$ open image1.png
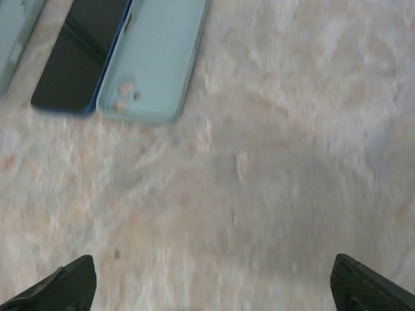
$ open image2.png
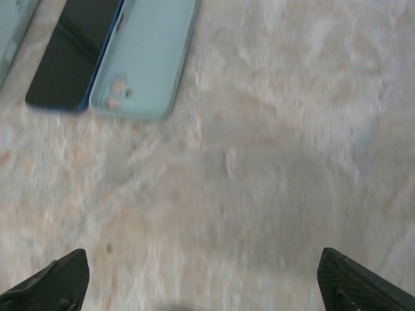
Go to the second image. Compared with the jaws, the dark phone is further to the left in the image.
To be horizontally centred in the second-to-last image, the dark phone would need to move right.
